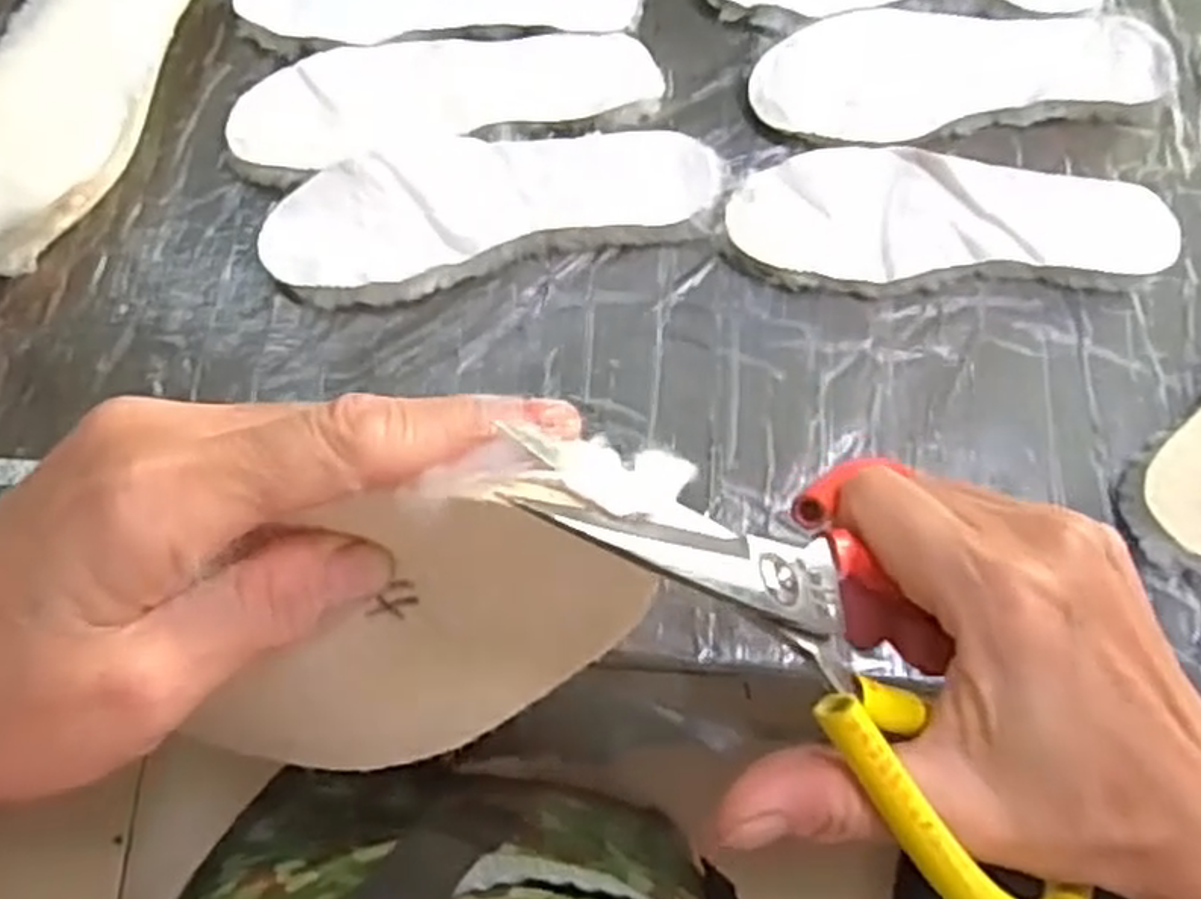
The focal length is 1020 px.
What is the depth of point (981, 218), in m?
0.597
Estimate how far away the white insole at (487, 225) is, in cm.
60.4
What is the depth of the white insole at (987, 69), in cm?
63.6
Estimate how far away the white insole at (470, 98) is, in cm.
63.0
